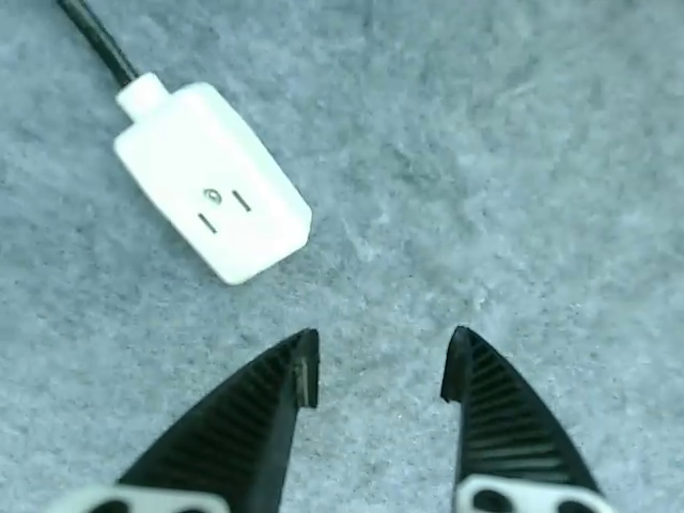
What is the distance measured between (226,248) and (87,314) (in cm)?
6.8

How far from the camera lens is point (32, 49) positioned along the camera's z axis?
0.126m

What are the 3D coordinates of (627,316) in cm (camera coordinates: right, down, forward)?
(9.3, 2.0, 16.4)

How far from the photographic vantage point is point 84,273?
0.156m

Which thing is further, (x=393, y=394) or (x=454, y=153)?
(x=393, y=394)

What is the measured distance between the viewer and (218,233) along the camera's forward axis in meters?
0.127

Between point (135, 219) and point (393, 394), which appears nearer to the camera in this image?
point (135, 219)

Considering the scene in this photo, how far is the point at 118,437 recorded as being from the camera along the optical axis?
188mm

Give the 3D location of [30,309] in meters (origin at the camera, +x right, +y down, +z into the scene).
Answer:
(-0.108, 0.018, 0.162)

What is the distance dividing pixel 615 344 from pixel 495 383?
9.1 cm

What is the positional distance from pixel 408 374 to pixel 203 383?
2.94 inches

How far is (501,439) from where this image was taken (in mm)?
87

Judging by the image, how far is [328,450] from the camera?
19.2 cm

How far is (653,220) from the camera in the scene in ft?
0.486

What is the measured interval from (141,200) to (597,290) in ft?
0.483

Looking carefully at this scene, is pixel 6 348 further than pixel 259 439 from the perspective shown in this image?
Yes

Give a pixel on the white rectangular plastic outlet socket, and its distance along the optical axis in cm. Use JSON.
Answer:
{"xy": [212, 182], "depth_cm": 12.0}

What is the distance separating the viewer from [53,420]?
0.184 metres
